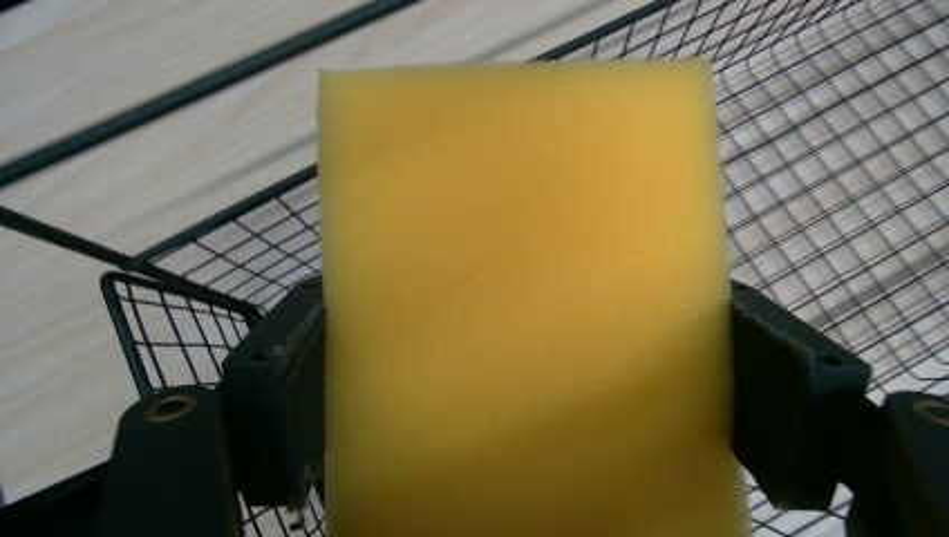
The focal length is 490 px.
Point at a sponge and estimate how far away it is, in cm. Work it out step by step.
Pixel: (520, 303)
Opposite edges: (324, 305), (727, 297)
Size in pixels = sqrt((727 - 324)^2 + (305 - 297)^2) = 403 px
Physical size ≈ 6.2 cm
Depth = focal length * physical size / size in pixels = 490 * 6.2 / 403 = 7.5 cm
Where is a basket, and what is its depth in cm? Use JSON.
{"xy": [827, 191], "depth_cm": 20.1}
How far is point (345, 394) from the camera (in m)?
0.072
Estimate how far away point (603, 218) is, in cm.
7.2
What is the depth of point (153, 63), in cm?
23.1
